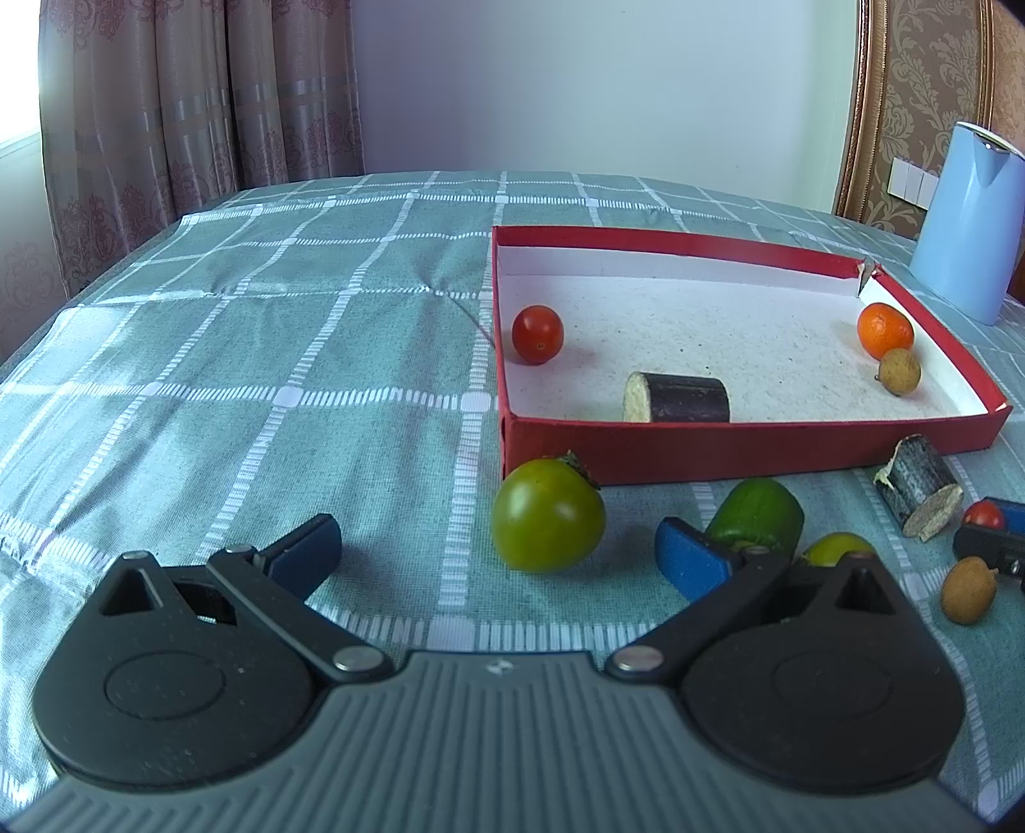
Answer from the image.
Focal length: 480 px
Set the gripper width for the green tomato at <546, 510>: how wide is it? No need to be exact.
33 millimetres.

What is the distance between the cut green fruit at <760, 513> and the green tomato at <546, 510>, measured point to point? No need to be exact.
65 millimetres.

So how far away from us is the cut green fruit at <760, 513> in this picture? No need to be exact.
125 millimetres.

